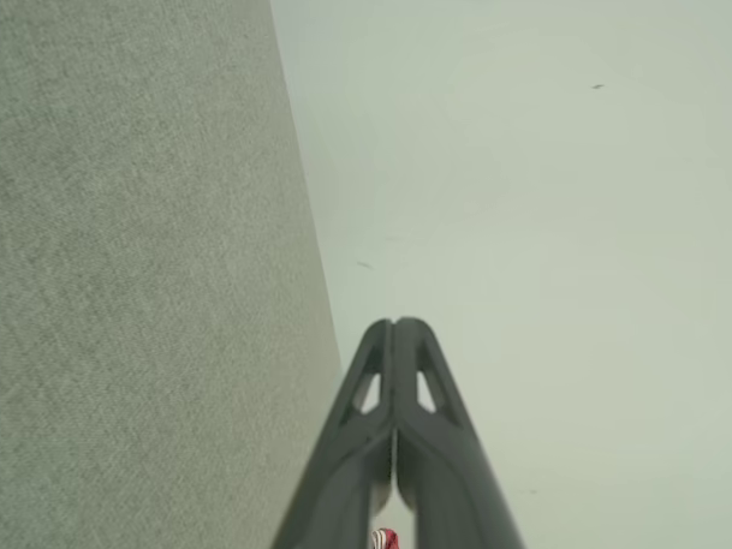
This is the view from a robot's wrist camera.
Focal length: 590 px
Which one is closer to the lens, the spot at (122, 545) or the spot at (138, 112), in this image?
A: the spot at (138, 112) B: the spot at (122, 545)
B
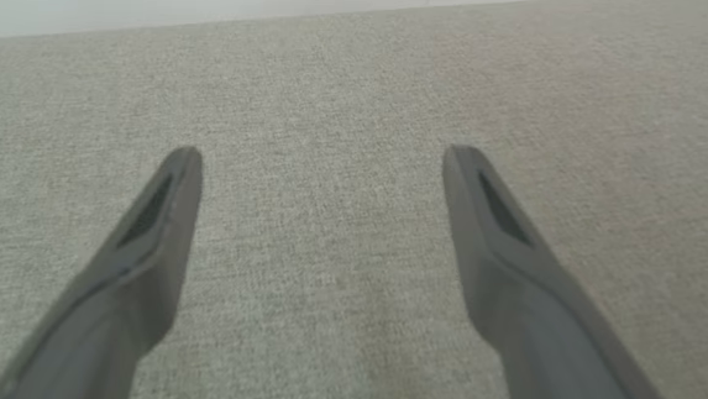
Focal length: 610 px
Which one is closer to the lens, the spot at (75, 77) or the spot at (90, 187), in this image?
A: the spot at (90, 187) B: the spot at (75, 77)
A
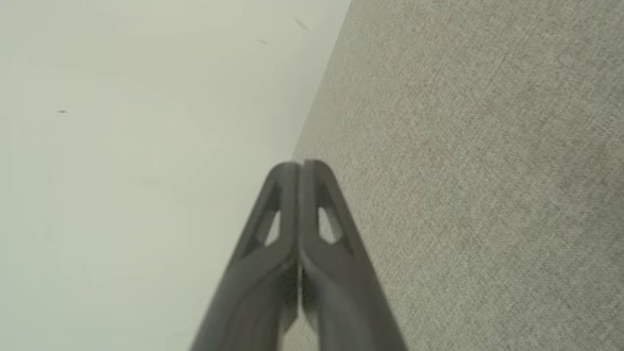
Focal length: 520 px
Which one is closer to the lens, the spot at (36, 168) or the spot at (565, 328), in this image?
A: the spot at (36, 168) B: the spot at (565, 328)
B
